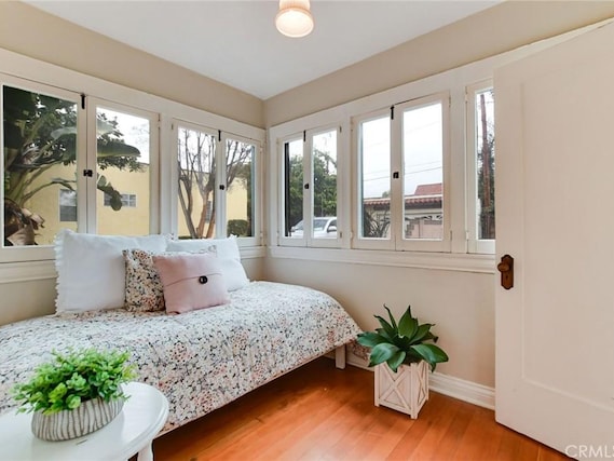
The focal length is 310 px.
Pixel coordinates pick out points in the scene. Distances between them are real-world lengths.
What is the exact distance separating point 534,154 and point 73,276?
2552mm

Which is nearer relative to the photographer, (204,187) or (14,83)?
(14,83)

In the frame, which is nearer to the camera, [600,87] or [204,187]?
[600,87]

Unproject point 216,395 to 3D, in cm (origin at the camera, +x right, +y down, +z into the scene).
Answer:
(-44, 81, 155)

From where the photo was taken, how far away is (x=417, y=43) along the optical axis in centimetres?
217

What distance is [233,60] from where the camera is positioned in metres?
2.51

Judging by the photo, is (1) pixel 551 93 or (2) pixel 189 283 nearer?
(1) pixel 551 93

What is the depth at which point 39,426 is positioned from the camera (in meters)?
0.84

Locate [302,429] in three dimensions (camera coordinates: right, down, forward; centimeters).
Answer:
(-2, 107, 169)

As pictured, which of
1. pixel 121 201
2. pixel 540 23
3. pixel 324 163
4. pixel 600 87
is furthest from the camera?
pixel 324 163

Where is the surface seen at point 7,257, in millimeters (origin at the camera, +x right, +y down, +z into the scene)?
(-1702, 153, 1845)

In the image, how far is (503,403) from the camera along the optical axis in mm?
1621

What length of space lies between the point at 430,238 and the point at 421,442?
1.19m

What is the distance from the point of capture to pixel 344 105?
8.38ft

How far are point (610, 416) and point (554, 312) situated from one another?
0.45m

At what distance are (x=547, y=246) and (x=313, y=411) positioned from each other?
1.56 m

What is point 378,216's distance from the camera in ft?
7.84

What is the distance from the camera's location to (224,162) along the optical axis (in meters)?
2.89

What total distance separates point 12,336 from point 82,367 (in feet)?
3.20

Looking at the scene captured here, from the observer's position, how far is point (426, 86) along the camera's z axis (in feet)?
6.88

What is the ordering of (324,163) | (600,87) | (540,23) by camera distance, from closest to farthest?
1. (600,87)
2. (540,23)
3. (324,163)

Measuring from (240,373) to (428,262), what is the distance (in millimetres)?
1358

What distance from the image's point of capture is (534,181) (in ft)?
4.96
